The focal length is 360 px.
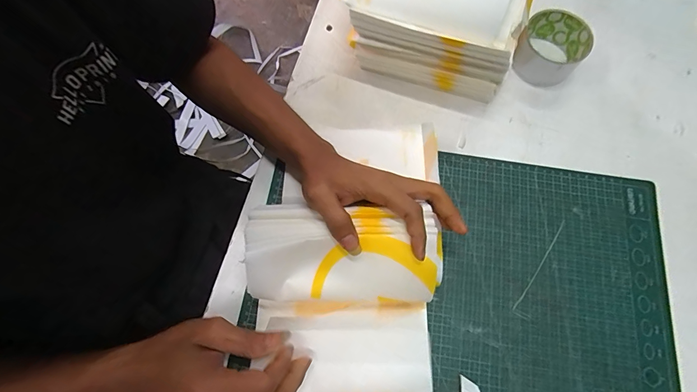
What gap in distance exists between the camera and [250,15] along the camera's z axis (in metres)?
1.434

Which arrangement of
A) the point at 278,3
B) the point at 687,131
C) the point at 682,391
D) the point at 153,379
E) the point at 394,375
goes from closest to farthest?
the point at 153,379, the point at 394,375, the point at 682,391, the point at 687,131, the point at 278,3

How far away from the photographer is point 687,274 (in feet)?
1.268

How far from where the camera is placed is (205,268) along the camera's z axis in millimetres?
457

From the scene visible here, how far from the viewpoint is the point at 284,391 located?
291 millimetres

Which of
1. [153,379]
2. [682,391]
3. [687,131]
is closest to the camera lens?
[153,379]

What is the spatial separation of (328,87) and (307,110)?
4.2 centimetres

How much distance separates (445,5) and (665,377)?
44.2 cm

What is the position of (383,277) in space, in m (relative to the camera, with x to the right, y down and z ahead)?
(0.033, 0.076, 0.330)

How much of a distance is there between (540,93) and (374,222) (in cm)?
30.4

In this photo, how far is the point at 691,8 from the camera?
50.0 centimetres

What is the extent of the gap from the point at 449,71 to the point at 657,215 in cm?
29.4

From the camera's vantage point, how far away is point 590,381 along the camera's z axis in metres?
0.350

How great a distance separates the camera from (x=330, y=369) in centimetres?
33.5

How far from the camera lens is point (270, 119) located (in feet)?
1.262

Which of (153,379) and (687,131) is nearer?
(153,379)

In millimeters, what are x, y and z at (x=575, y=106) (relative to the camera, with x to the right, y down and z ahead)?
(290, -114, 454)

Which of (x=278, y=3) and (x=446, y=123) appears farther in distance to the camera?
(x=278, y=3)

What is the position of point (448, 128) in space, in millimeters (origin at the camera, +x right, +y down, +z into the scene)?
(124, -84, 441)

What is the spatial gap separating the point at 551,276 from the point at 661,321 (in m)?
0.119

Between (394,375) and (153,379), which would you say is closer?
(153,379)

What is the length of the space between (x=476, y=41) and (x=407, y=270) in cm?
24.0

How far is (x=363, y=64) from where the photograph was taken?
18.09 inches
